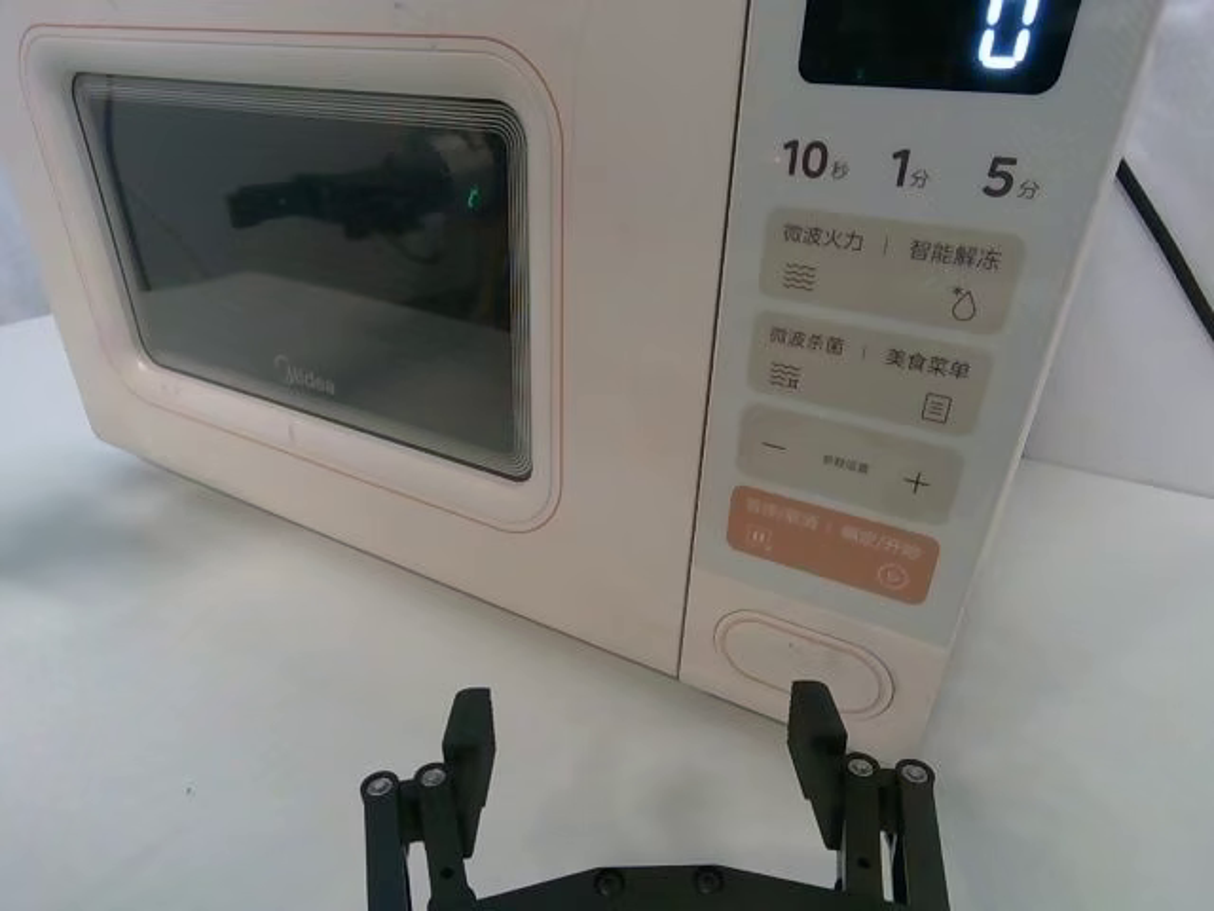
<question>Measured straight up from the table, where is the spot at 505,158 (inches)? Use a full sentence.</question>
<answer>Relative to the table, the height of the spot at 505,158 is 7.3 inches.</answer>
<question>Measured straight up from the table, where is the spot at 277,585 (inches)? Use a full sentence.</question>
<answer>Relative to the table, the height of the spot at 277,585 is 0.0 inches.</answer>
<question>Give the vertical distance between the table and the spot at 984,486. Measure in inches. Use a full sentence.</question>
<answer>Measured up from the table, the spot at 984,486 is at 4.7 inches.</answer>
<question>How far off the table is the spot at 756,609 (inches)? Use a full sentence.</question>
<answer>The spot at 756,609 is 2.3 inches above the table.</answer>
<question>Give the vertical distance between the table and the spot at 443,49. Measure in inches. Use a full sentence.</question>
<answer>Relative to the table, the height of the spot at 443,49 is 8.4 inches.</answer>
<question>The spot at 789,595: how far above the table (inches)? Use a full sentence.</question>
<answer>Relative to the table, the height of the spot at 789,595 is 2.7 inches.</answer>
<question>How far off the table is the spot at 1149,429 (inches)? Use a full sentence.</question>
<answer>Measured up from the table, the spot at 1149,429 is at 1.3 inches.</answer>
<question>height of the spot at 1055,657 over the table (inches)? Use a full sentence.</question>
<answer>Relative to the table, the height of the spot at 1055,657 is 0.0 inches.</answer>
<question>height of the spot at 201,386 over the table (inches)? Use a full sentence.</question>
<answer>Relative to the table, the height of the spot at 201,386 is 2.8 inches.</answer>
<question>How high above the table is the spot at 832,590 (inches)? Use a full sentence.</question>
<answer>The spot at 832,590 is 2.9 inches above the table.</answer>
